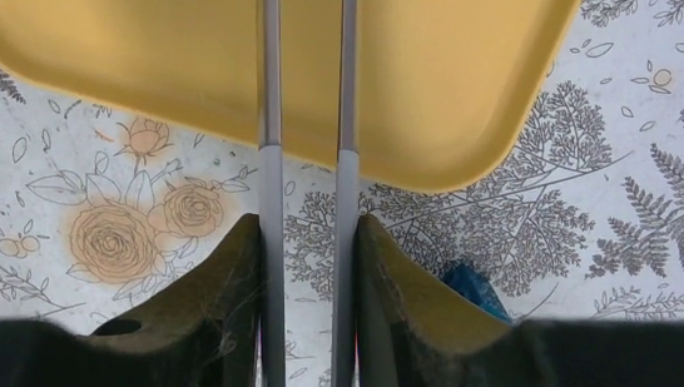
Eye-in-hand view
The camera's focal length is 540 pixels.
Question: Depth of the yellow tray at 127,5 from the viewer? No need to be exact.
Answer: 0.20m

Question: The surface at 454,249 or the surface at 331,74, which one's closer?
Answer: The surface at 331,74

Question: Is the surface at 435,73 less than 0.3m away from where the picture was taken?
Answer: Yes

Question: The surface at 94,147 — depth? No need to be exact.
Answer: 0.22m

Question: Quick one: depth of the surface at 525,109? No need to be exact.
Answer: 0.22m

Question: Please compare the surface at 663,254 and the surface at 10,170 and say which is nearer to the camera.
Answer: The surface at 10,170

